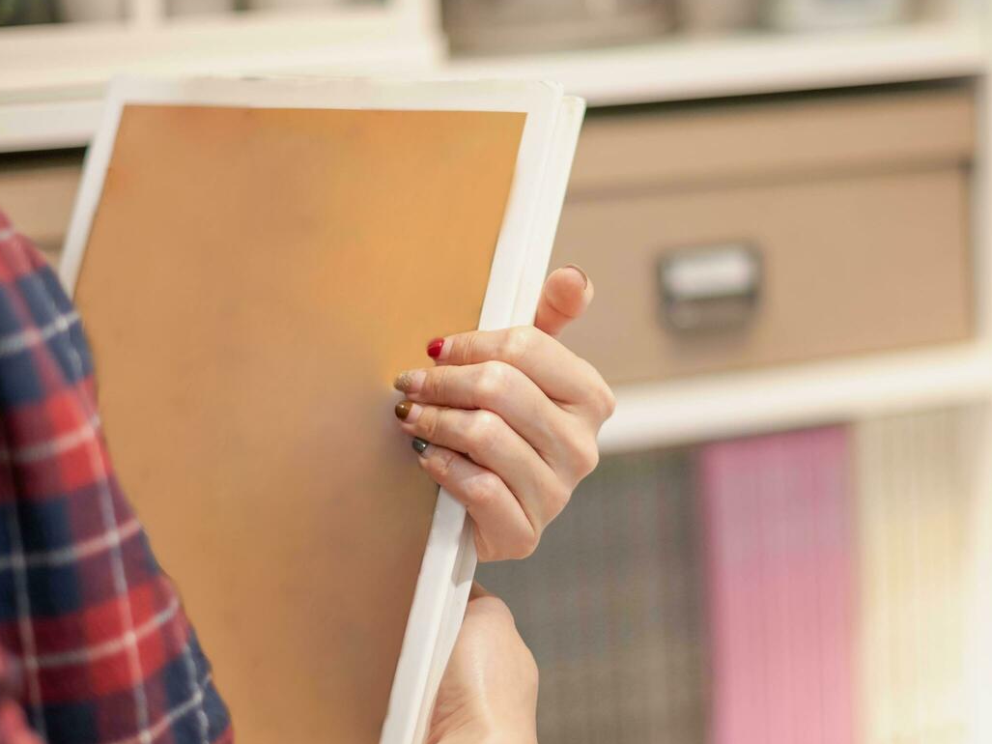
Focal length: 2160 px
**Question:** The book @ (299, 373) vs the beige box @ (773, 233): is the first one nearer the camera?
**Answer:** yes

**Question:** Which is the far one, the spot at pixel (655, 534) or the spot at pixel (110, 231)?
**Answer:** the spot at pixel (655, 534)

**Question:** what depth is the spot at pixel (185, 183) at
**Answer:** around 927 mm

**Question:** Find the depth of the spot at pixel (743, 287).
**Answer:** around 1330 mm

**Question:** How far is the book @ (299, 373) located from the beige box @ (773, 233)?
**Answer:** around 518 mm

